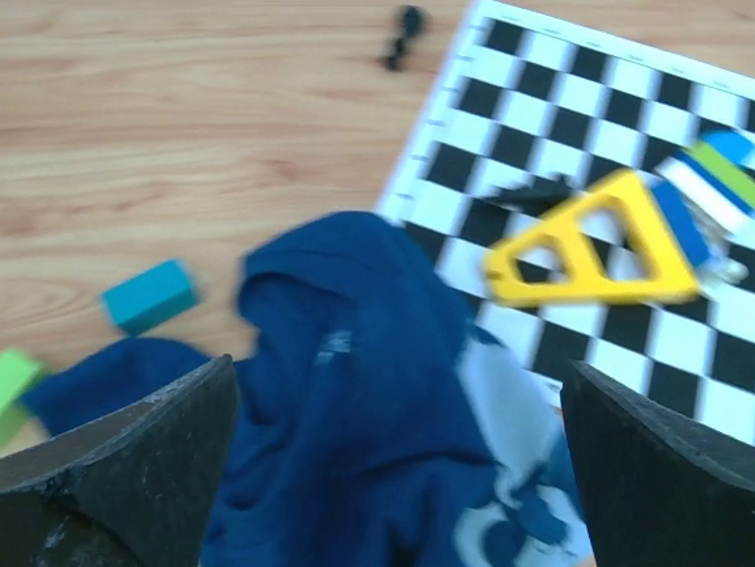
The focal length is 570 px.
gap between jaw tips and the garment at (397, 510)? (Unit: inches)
4.0 inches
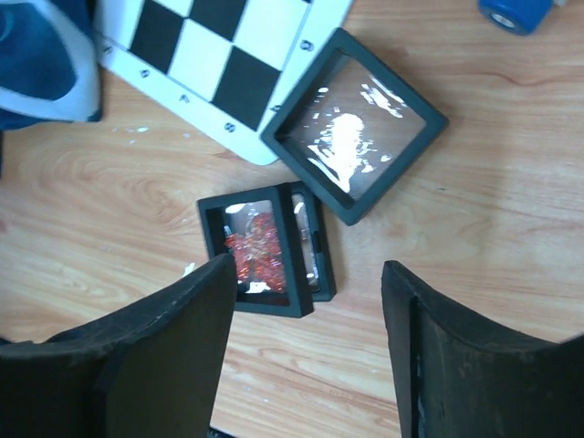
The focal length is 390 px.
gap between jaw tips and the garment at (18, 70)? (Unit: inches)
8.8 inches
